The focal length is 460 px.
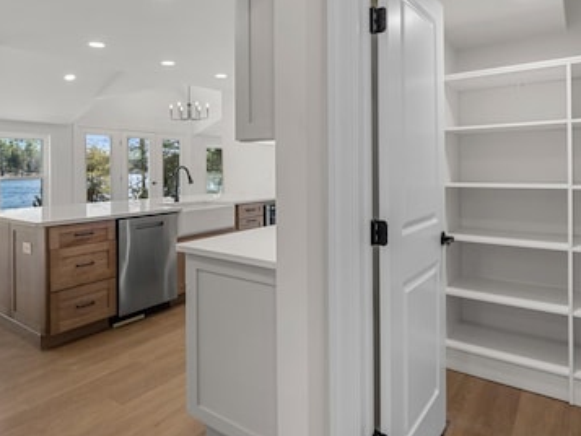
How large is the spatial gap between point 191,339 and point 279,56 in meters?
1.30

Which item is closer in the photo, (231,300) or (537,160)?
(231,300)

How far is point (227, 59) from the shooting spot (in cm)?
491

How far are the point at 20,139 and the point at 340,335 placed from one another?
680 centimetres

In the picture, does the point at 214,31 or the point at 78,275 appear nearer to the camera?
the point at 78,275

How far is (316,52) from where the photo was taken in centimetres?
144

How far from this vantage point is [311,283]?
1511 mm

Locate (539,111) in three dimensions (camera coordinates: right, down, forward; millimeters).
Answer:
(1475, -659, 2962)

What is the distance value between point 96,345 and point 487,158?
289 centimetres

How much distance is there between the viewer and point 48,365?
283 cm

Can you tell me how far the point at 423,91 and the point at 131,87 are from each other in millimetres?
5609

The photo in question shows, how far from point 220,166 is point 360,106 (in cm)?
838

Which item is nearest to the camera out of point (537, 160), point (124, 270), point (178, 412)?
point (178, 412)

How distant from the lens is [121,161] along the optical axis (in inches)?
309

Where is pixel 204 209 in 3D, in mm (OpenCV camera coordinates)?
(-804, -92, 4181)

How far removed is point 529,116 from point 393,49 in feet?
5.97

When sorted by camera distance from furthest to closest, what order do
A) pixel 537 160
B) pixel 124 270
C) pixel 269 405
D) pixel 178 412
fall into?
pixel 124 270 → pixel 537 160 → pixel 178 412 → pixel 269 405

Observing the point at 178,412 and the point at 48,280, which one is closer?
the point at 178,412

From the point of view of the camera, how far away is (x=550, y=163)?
2956 millimetres

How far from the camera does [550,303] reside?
8.86ft

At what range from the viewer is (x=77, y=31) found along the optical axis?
11.8 ft

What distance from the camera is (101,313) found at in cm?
339

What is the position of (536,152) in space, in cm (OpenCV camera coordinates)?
(146, -42, 299)
